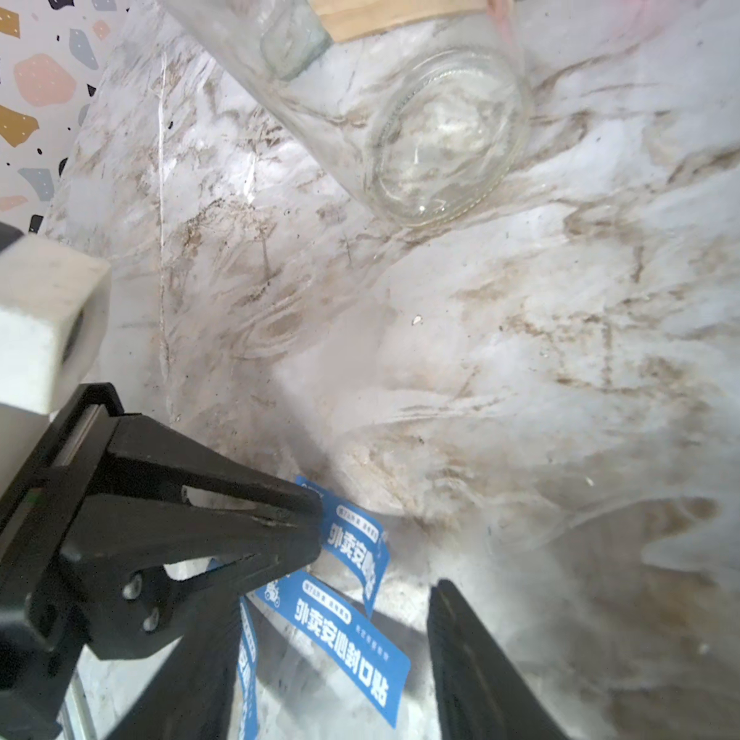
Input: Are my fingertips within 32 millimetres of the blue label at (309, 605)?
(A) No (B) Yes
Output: A
